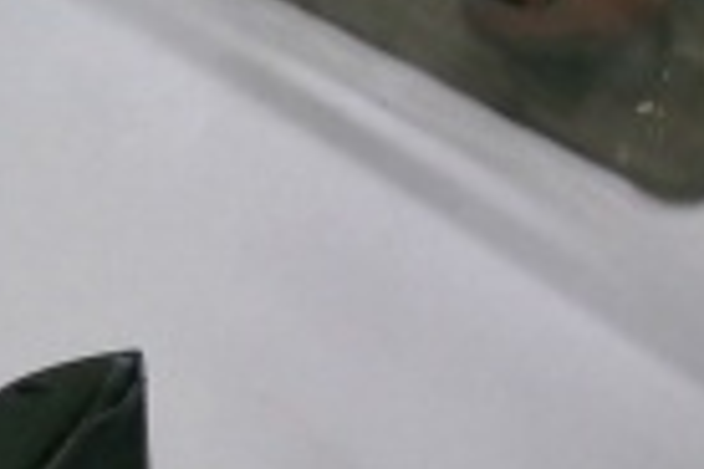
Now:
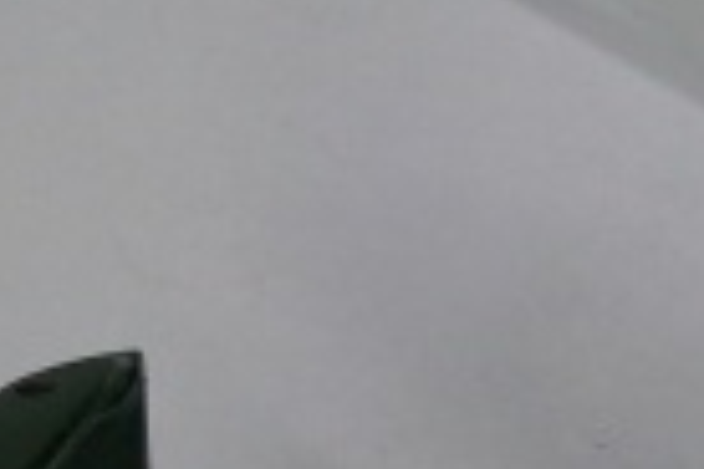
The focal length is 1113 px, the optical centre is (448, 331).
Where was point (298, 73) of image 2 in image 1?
[277, 336]
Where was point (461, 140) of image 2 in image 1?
[440, 414]
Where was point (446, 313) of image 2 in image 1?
out of view
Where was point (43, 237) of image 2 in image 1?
out of view
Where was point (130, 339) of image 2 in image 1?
out of view
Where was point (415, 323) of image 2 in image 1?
out of view
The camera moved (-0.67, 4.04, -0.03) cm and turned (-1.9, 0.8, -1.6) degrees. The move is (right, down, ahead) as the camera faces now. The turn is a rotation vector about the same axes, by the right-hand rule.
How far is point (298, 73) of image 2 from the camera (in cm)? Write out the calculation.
Match in image 1: (277, 336)
Lens distortion: small
With the camera's turn undone = (277, 336) rotated by (1.9, -0.8, 1.6) degrees = (261, 294)
Shift in y = 294 − 73 = 221 px
Pixels from centre = 294 − 331 = -37 px
Depth = (focal length × move down − pixels from centre × move ahead) / shift = (1113 × 4.04 − (-37) × (-0.03)) / 221 = (4496.52 − 1.11) / 221 = 4495.41 / 221 = 20.3 cm
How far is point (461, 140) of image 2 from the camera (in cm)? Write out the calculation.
Match in image 1: (440, 414)
Lens distortion: small
With the camera's turn undone = (440, 414) rotated by (1.9, -0.8, 1.6) degrees = (423, 377)
Shift in y = 377 − 140 = 237 px
Pixels from centre = 377 − 331 = 46 px
Depth = (focal length × move down − pixels from centre × move ahead) / shift = (1113 × 4.04 − 46 × (-0.03)) / 237 = (4496.52 − (-1.38)) / 237 = 4497.9 / 237 = 19.0 cm
